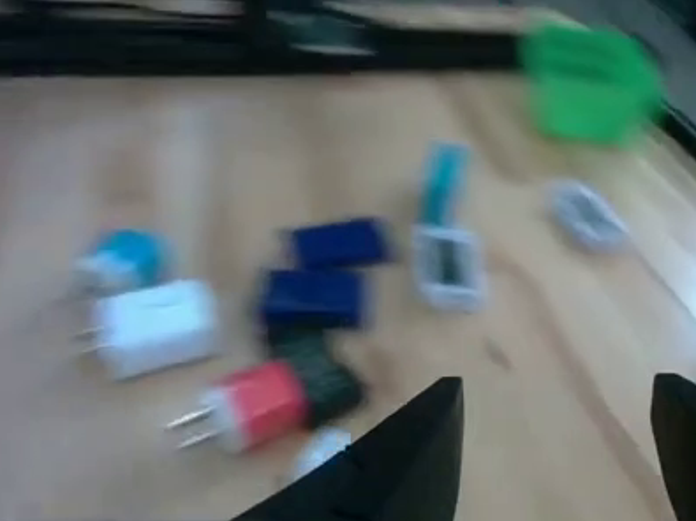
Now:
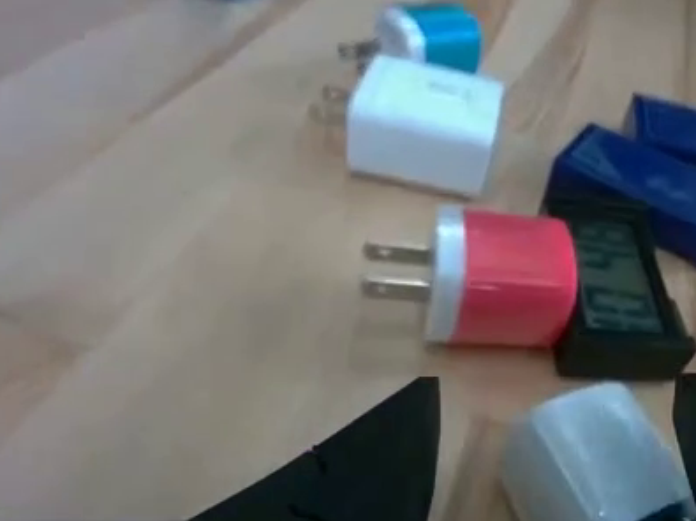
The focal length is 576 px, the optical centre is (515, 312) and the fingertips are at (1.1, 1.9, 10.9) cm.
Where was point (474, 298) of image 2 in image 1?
[249, 425]
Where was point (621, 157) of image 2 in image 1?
[297, 289]
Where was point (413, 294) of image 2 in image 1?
[209, 435]
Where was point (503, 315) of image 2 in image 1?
[267, 424]
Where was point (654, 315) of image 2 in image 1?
[348, 378]
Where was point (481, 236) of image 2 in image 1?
[237, 394]
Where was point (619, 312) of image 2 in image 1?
[328, 386]
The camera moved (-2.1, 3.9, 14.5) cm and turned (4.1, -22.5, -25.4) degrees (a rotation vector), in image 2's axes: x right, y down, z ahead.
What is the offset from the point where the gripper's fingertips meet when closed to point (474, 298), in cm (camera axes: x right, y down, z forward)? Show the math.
Match in image 1: (249, 425)
Lens distortion: small
Without the rotation = (249, 425) rotated by (-4.1, 22.5, 25.4) degrees = (456, 386)
Disparity in y = 386 − 298 = 88 px
Pixels from centre = 386 − 312 = 74 px
Depth = (focal length × move down − pixels from centre × move ahead) / disparity = (576 × 3.9 − 74 × 14.5) / 88 = (2246.4 − 1073) / 88 = 1173.4 / 88 = 13.3 cm
Right of the camera = (x − centre x) × depth / focal length = (474 − 515) × 13.3 / 576 = -0.9 cm
Down from the camera = (y − centre y) × depth / focal length = (298 − 312) × 13.3 / 576 = -0.3 cm
Offset = (right, down, depth) − fingertips = (-0.9, -0.3, 13.3) − (1.1, 1.9, 10.9) = (-2.0, -2.2, 2.4) cm
Between the fingers? no
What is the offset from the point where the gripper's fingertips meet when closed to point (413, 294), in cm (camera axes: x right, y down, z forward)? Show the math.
Match in image 1: (209, 435)
Lens distortion: small
Without the rotation = (209, 435) rotated by (-4.1, 22.5, 25.4) degrees = (424, 378)
Disparity in y = 378 − 294 = 84 px
Pixels from centre = 378 − 312 = 66 px
Depth = (focal length × move down − pixels from centre × move ahead) / disparity = (576 × 3.9 − 66 × 14.5) / 84 = (2246.4 − 957) / 84 = 1289.4 / 84 = 15.4 cm
Right of the camera = (x − centre x) × depth / focal length = (413 − 515) × 15.4 / 576 = -2.7 cm
Down from the camera = (y − centre y) × depth / focal length = (294 − 312) × 15.4 / 576 = -0.5 cm
Offset = (right, down, depth) − fingertips = (-2.7, -0.5, 15.4) − (1.1, 1.9, 10.9) = (-3.8, -2.4, 4.5) cm
Between the fingers? no
